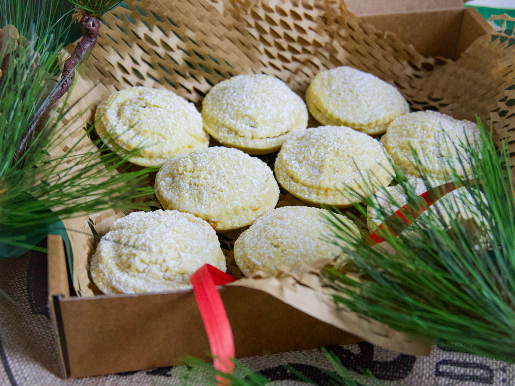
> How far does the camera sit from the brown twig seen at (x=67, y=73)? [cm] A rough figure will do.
37 cm
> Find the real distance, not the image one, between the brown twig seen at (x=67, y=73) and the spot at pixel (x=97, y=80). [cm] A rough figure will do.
8 cm
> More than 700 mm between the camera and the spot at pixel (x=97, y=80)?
no
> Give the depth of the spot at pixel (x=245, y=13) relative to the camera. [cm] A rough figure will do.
50 cm
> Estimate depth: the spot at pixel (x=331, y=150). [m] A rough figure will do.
0.41 m
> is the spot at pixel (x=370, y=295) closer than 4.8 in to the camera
no
